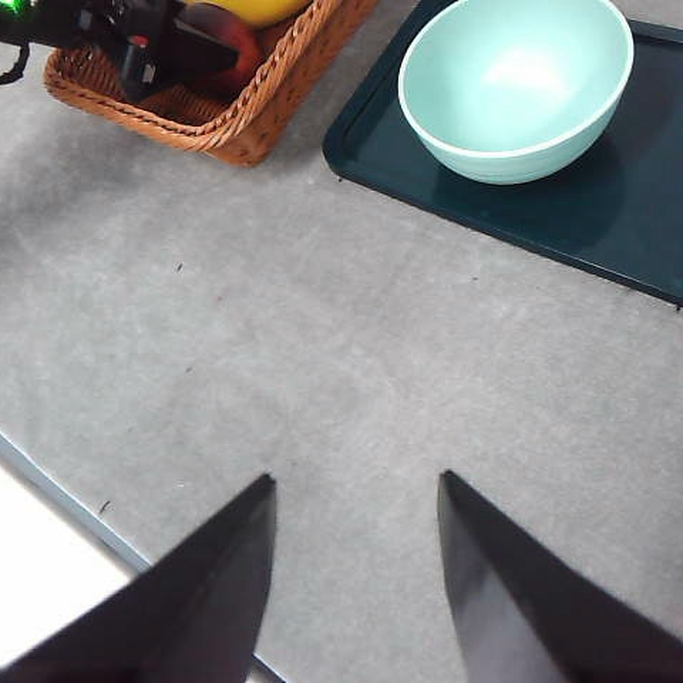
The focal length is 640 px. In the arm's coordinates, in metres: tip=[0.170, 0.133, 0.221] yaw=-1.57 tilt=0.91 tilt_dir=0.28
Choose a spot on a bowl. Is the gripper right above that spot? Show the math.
Bowl: pixel (511, 86)
Where the gripper would land: (503, 604)
Gap right in the image: about 0.038 m
Gap up in the image: about 0.291 m
Image right, in the arm's axes = (cos(yaw), sin(yaw)) = (cos(-1.57), sin(-1.57)) = (0.001, -1.000)
Image up, in the arm's axes = (-sin(yaw), cos(yaw)) = (1.000, 0.001)
Move = gap right * image right + gap up * image up = 0.038 * (0.001, -1.000) + 0.291 * (1.000, 0.001) = (0.291, -0.038) m
Goal = tip + move = (0.170, 0.133) + (0.291, -0.038) = (0.461, 0.095) m
Distance to move = sqrt(0.291^2 + (-0.038)^2) = 0.293 m
Lined up (within 0.02 m)? 0.293 >= 0.02, so no
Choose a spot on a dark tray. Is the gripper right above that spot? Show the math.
Dark tray: pixel (676, 207)
Where the gripper would land: (503, 604)
Gap right in the image: about 0.111 m
Gap up in the image: about 0.190 m
Image right, in the arm's axes = (cos(yaw), sin(yaw)) = (cos(-1.57), sin(-1.57)) = (0.001, -1.000)
Image up, in the arm's axes = (-sin(yaw), cos(yaw)) = (1.000, 0.001)
Move = gap right * image right + gap up * image up = 0.111 * (0.001, -1.000) + 0.190 * (1.000, 0.001) = (0.190, -0.111) m
Goal = tip + move = (0.170, 0.133) + (0.190, -0.111) = (0.360, 0.022) m
Distance to move = sqrt(0.190^2 + (-0.111)^2) = 0.220 m
Lined up (within 0.02 m)? 0.220 >= 0.02, so no
